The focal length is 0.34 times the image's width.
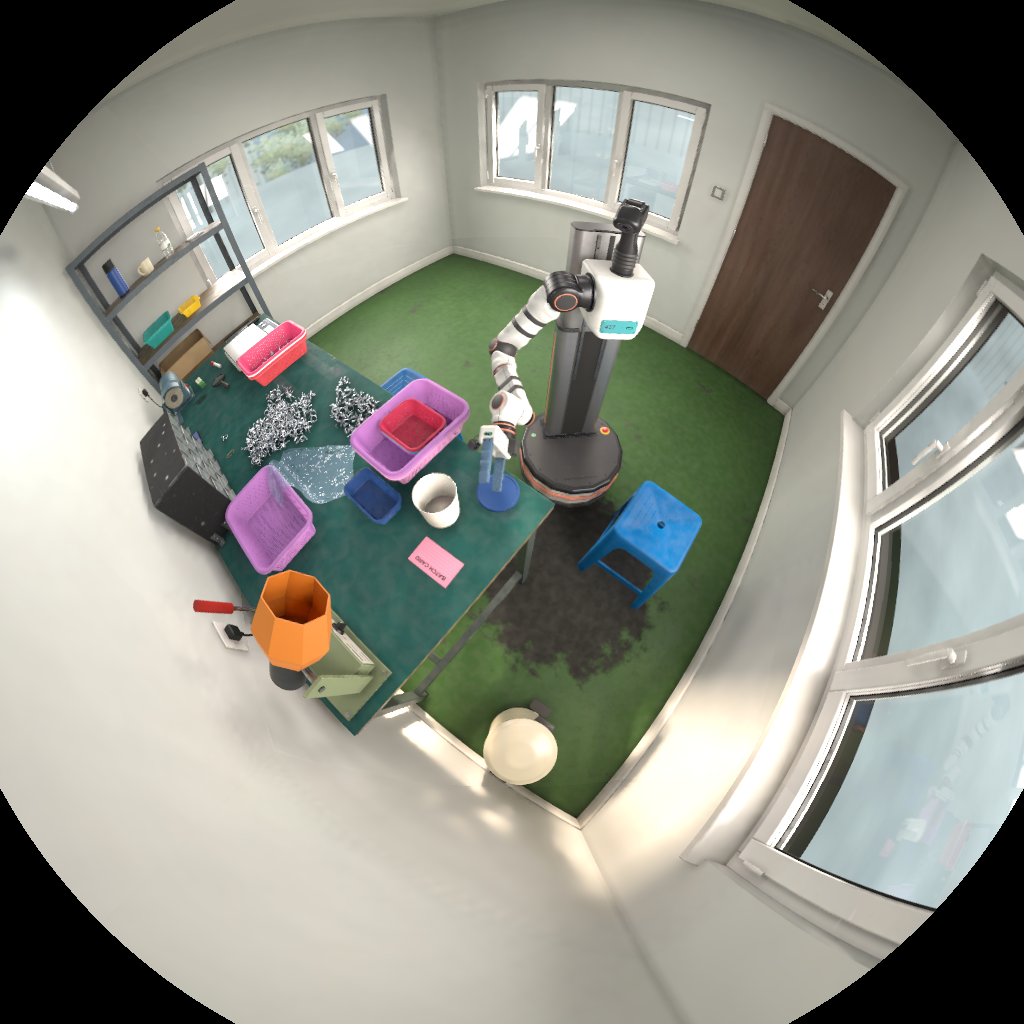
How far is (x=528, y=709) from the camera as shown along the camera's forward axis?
132.9 centimetres

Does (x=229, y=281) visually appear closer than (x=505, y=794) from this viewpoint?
No

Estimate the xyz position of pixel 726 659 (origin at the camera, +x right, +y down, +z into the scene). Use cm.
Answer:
(87.4, 60.1, 115.7)

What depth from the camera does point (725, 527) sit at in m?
1.719

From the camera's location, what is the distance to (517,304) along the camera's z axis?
8.314ft

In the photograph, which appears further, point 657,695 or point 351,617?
point 657,695

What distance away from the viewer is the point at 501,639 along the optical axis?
4.888 ft

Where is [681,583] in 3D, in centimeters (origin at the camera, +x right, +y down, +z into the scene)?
(84.9, 35.8, 159.2)

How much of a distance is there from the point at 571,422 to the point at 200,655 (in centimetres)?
158.0

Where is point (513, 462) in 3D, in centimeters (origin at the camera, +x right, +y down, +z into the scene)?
(0.8, -26.6, 187.3)

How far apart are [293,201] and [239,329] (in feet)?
7.889

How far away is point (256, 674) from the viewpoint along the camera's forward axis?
594mm

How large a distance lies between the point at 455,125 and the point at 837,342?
344.4cm

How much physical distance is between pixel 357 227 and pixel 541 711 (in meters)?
3.578

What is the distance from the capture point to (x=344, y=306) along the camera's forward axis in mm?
2513

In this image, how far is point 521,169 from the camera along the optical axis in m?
3.101

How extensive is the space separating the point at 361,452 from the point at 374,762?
0.816 metres

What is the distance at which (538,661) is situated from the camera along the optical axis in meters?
1.449

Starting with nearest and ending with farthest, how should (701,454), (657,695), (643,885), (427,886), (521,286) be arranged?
(427,886) → (643,885) → (657,695) → (701,454) → (521,286)

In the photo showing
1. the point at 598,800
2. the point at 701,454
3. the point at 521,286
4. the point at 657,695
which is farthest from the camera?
the point at 521,286

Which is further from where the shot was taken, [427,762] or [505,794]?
[505,794]

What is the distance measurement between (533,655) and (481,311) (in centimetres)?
248.6

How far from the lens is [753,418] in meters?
2.077
